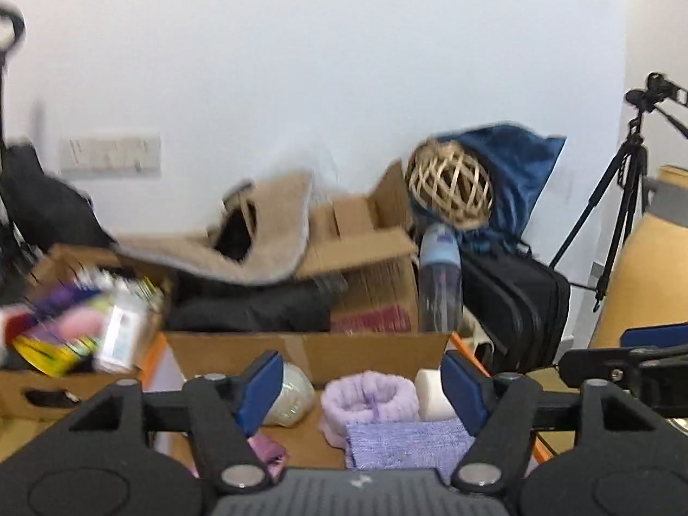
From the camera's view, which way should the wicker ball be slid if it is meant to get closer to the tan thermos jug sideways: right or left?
right
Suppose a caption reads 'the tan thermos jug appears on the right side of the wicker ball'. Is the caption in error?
no
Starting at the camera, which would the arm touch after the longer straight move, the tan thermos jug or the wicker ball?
the wicker ball
